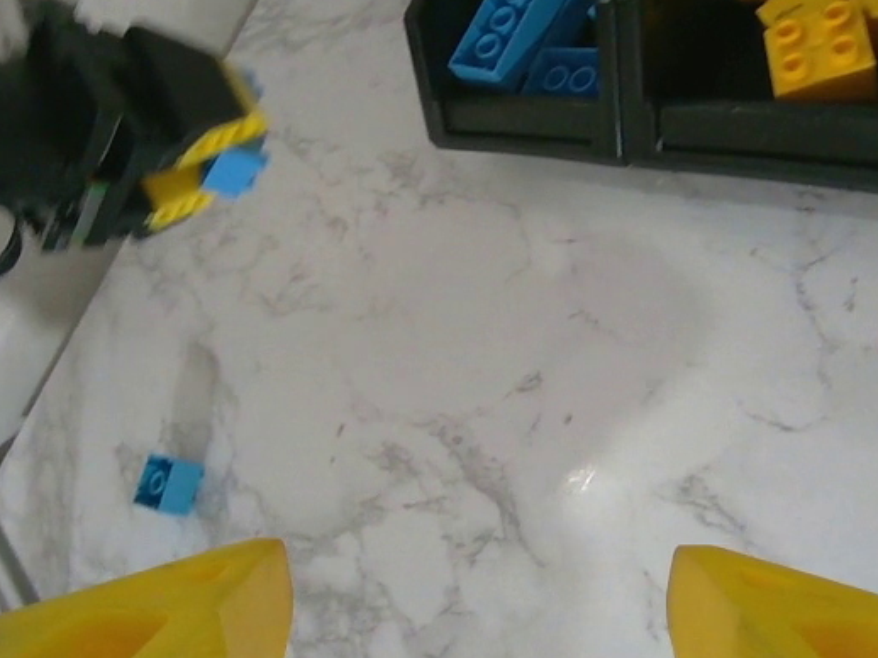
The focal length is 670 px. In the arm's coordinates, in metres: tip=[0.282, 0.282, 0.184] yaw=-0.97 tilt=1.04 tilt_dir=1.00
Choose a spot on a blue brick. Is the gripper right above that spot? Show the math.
Blue brick: pixel (236, 168)
Where the gripper would land: (765, 634)
Offset right in the image ≈ -0.179 m
Offset up in the image ≈ 0.201 m
Image right, in the arm's axes = (cos(yaw), sin(yaw)) = (cos(-0.97), sin(-0.97)) = (0.565, -0.825)
Image up, in the arm's axes = (-sin(yaw), cos(yaw)) = (0.825, 0.565)
Move = offset right * image right + offset up * image up = -0.179 * (0.565, -0.825) + 0.201 * (0.825, 0.565) = (0.065, 0.261) m
Target = tip + move = (0.282, 0.282) + (0.065, 0.261) = (0.347, 0.543) m
Length of the move = sqrt(0.065^2 + 0.261^2) = 0.269 m
Lined up (within 0.02 m)? 0.269 >= 0.02, so no
